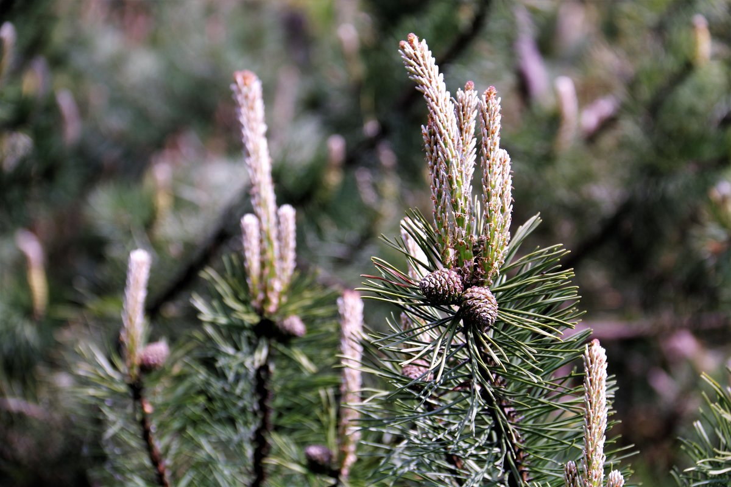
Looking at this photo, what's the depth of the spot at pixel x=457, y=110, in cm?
roughly 28.5 centimeters
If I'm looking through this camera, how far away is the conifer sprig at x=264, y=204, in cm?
roughly 34.2 centimeters
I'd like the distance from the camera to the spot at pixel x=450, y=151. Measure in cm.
roughly 27.8 centimeters
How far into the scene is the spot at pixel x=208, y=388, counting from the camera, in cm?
roughly 37.1 centimeters
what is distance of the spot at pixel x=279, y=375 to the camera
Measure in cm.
roughly 37.3 centimeters
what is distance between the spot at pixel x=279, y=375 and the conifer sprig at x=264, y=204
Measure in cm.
roughly 8.4 centimeters
